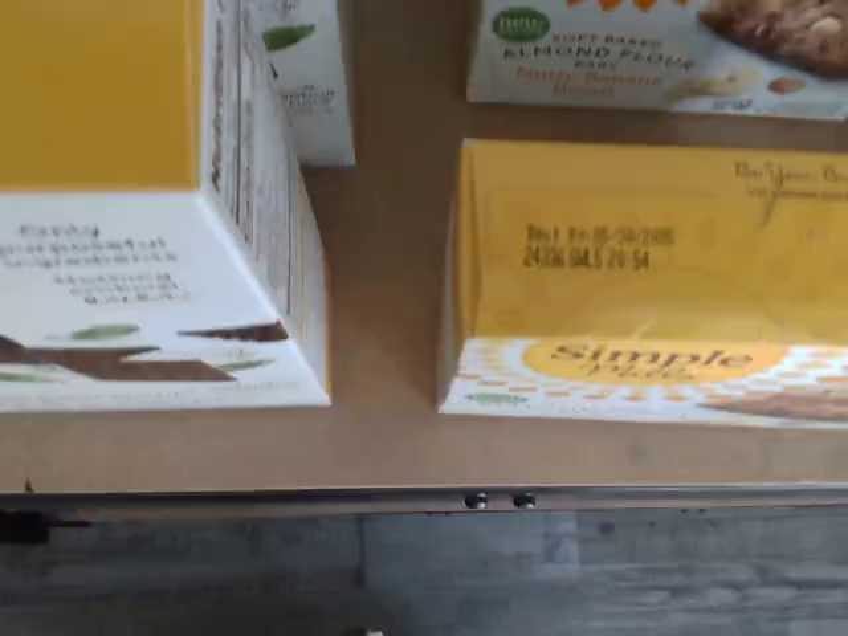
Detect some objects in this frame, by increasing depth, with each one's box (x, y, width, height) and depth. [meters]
- yellow and white box: [0, 0, 329, 412], 0.118 m
- yellow and white box: [440, 140, 408, 287], 0.169 m
- yellow and white box: [256, 0, 100, 167], 0.234 m
- yellow and white box: [468, 0, 380, 119], 0.286 m

